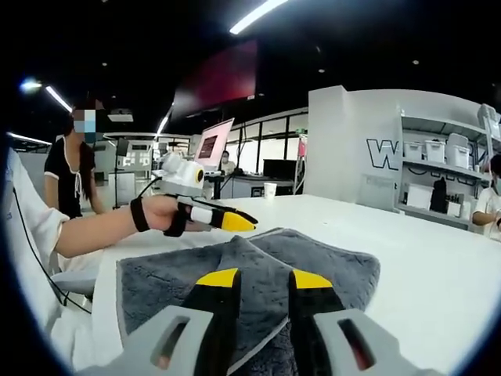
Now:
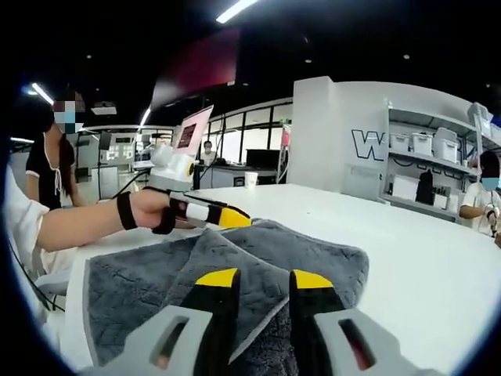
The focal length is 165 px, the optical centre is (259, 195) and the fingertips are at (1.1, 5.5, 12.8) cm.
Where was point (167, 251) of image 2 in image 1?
[198, 254]
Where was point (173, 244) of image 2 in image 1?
[203, 248]
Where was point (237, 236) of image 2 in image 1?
[263, 243]
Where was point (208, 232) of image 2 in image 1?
[238, 239]
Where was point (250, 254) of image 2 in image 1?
[276, 260]
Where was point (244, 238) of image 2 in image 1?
[268, 245]
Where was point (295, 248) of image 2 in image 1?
[314, 255]
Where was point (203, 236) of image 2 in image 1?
[232, 242]
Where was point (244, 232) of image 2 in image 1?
[268, 239]
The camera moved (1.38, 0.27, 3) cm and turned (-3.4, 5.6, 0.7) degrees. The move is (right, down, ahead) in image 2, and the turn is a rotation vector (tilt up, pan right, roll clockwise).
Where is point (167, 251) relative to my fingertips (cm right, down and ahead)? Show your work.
Same point in image 1: (198, 254)
Lens distortion: too large to triangulate
Estimated depth ≈ 20.5 cm
Right of the camera ≈ -13.5 cm
Down from the camera ≈ 8.1 cm
From the fingertips = (right, down, depth) - fingertips = (-13.5, 8.1, 20.5) - (1.1, 5.5, 12.8) = (-14.6, 2.6, 7.7) cm
If I closed now, would that point be between the fingertips? no
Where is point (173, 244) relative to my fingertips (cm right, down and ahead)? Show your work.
Same point in image 1: (203, 248)
Lens distortion: too large to triangulate
Estimated depth ≈ 22.7 cm
Right of the camera ≈ -13.7 cm
Down from the camera ≈ 7.6 cm
From the fingertips = (right, down, depth) - fingertips = (-13.7, 7.6, 22.7) - (1.1, 5.5, 12.8) = (-14.8, 2.1, 9.9) cm
If I closed now, would that point be between the fingertips? no
